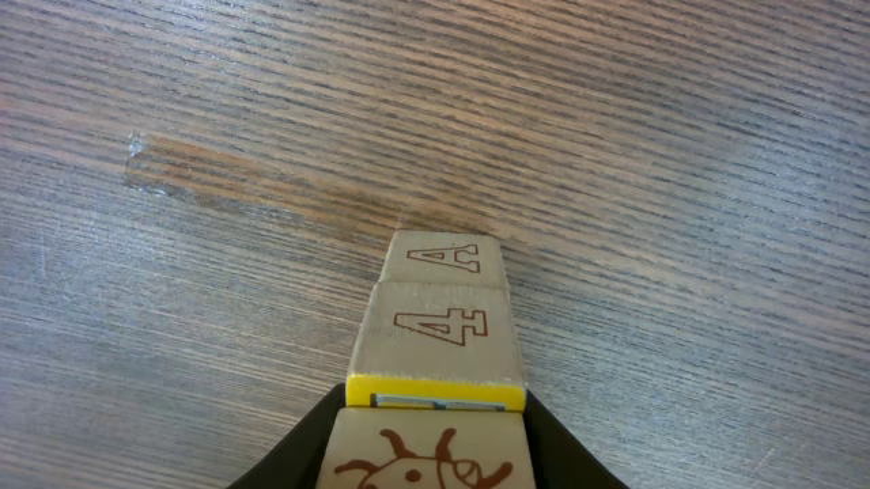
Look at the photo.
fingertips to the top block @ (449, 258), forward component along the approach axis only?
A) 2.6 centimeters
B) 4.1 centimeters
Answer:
A) 2.6 centimeters
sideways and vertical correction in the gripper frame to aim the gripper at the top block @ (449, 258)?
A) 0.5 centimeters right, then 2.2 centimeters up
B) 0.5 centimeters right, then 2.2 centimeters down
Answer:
A) 0.5 centimeters right, then 2.2 centimeters up
